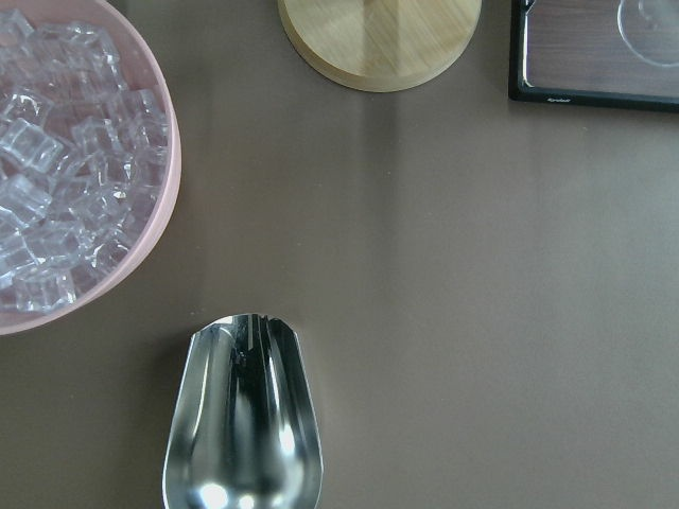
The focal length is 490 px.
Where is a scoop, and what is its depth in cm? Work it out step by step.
Location: (244, 444)
Edge pixels: (175, 411), (313, 411)
Size in pixels = 313 − 175 = 138 px
Real size ≈ 8.7 cm
Depth = focal length × real size / size in pixels = 490 × 8.7 / 138 = 30.9 cm
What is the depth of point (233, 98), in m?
0.360
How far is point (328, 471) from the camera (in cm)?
33.9
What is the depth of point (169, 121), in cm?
25.9
